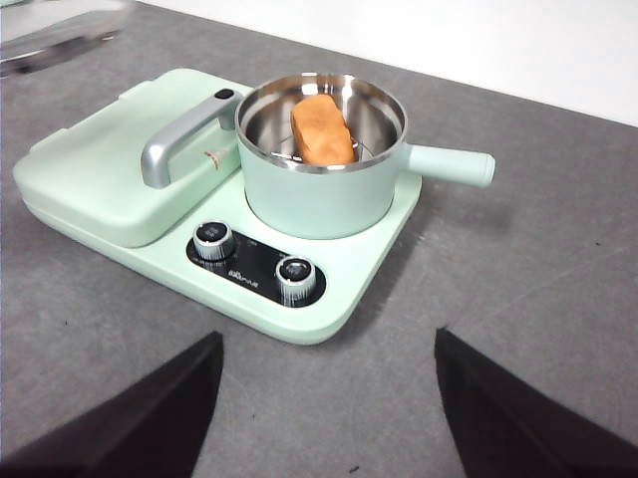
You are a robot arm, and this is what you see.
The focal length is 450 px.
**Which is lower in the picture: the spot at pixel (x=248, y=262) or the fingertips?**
the fingertips

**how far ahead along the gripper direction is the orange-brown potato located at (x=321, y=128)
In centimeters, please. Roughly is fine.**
31cm

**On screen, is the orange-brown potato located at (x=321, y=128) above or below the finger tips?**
above

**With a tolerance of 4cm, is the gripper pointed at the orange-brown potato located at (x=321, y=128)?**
yep

